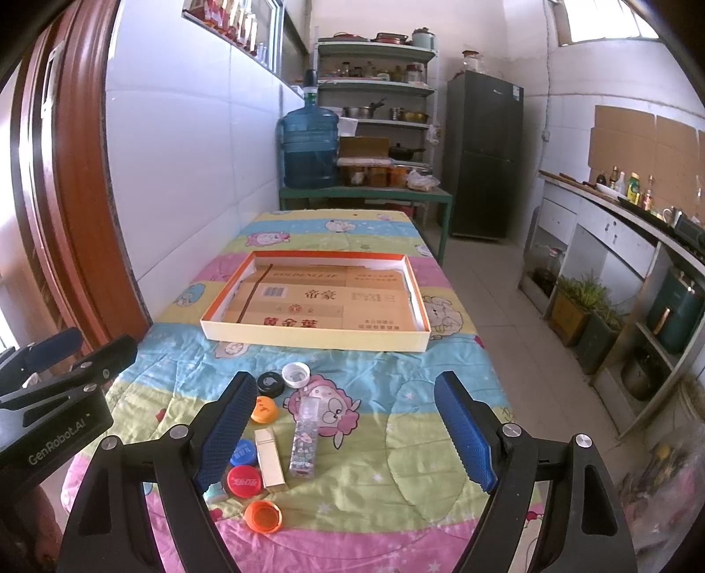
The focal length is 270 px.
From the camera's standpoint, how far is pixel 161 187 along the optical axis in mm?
357

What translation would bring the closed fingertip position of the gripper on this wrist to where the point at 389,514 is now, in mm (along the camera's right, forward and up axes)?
(34, 42, -138)

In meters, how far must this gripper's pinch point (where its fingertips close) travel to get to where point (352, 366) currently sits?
0.19

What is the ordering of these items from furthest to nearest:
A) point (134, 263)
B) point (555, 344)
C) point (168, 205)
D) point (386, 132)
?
point (386, 132) → point (555, 344) → point (168, 205) → point (134, 263)

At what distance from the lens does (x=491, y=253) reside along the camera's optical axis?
1956 millimetres

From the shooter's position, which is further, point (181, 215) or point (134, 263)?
point (181, 215)

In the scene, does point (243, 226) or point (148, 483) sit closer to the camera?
point (148, 483)

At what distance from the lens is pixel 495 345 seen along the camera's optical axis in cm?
108.5

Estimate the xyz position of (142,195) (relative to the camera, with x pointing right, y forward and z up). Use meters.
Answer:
(-0.320, 0.311, 0.167)

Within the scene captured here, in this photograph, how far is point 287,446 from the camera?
0.741ft

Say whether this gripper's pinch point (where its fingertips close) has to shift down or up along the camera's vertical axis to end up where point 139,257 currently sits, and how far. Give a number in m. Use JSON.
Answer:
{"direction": "up", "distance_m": 0.107}

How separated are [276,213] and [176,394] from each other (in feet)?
2.43

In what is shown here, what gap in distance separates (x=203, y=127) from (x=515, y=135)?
2.28m

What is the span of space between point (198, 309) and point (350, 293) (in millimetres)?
254

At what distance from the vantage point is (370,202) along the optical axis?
193.8 cm

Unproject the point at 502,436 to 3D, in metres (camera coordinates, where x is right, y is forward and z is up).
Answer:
(0.048, 0.067, -0.041)

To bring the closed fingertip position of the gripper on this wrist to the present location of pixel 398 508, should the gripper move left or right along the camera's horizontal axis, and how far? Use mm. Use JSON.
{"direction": "right", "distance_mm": 42}

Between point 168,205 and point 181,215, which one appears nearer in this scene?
point 168,205

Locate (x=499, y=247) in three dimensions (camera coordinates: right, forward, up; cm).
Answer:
(133.6, 208.4, 48.3)

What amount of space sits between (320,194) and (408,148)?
1369 millimetres

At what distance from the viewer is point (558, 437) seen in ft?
2.18

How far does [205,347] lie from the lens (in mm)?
329

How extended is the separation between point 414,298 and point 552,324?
1220 mm

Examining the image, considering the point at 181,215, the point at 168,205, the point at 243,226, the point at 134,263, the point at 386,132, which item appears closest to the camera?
the point at 134,263

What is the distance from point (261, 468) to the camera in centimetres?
19.0

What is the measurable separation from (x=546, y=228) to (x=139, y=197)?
1685 millimetres

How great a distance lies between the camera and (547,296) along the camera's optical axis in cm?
123.1
